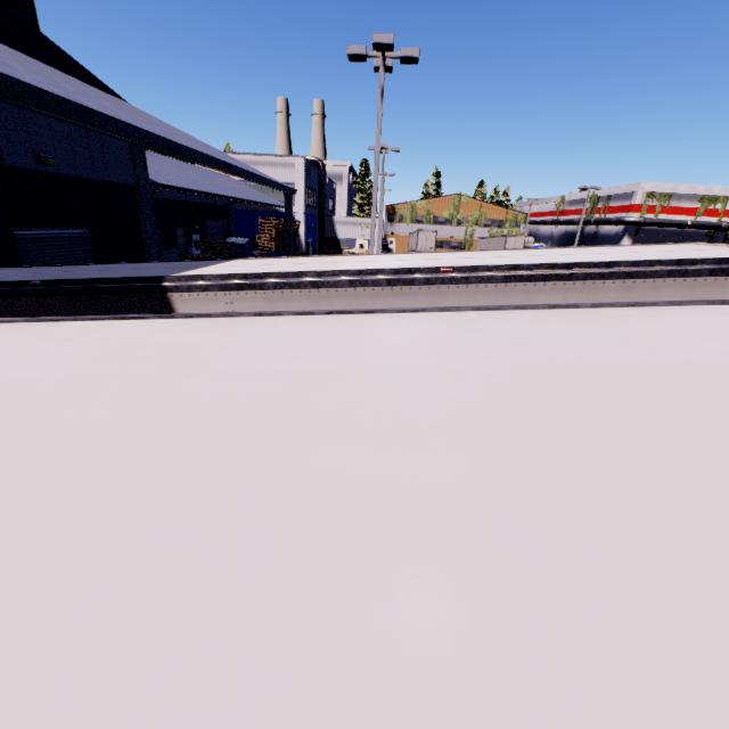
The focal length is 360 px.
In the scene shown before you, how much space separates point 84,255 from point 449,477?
15.3m

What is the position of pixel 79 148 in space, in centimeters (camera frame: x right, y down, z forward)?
(-894, -676, 1141)

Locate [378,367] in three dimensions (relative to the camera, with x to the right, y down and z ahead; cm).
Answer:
(6, 1, 153)

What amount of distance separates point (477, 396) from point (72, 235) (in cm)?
1485

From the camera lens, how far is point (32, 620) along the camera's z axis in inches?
22.6

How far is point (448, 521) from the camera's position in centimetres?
73

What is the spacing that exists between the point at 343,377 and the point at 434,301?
3.57 meters

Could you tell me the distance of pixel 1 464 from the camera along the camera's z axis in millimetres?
976

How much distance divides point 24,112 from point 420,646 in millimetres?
14671

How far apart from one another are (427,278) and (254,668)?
4.51 metres

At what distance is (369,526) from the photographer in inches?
28.5

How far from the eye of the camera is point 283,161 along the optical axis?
35.8 meters

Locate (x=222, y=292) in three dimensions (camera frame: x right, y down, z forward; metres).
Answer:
(-1.89, -0.96, 4.86)

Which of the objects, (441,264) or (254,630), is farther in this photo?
(441,264)

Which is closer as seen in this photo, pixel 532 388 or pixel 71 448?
pixel 71 448

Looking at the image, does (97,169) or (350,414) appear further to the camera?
(97,169)

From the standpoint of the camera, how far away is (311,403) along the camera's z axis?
1240mm

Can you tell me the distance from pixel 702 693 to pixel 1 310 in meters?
7.31

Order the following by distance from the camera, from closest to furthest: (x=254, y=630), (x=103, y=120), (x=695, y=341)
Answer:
(x=254, y=630) < (x=695, y=341) < (x=103, y=120)

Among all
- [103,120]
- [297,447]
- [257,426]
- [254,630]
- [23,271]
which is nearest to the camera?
[254,630]

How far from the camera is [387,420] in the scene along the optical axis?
3.65 ft

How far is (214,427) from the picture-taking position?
1113mm

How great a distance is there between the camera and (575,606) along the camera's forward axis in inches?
22.1
